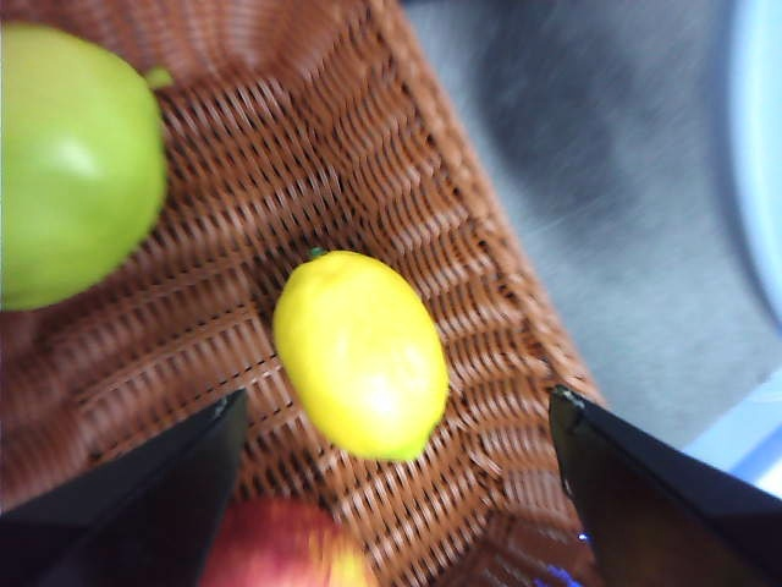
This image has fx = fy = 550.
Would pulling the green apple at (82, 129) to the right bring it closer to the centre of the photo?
Yes.

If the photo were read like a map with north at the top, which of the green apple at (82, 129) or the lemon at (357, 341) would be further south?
The lemon.

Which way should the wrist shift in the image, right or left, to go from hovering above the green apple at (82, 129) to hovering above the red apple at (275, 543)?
Right.

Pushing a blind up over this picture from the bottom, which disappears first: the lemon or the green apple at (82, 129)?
The lemon.

